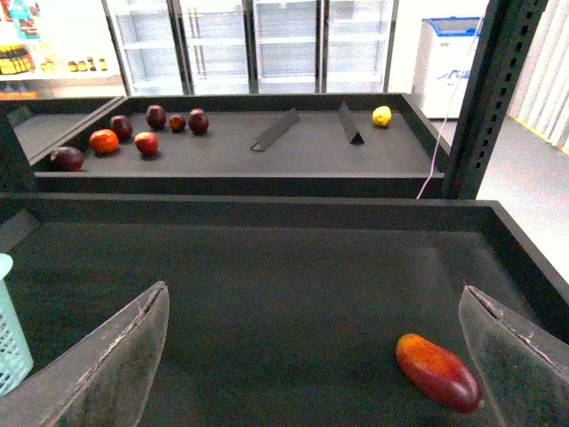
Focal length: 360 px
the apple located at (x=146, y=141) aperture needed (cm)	7.5
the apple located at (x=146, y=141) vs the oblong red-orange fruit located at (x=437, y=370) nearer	oblong red-orange fruit
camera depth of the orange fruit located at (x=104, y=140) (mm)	1189
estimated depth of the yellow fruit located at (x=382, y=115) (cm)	127.6
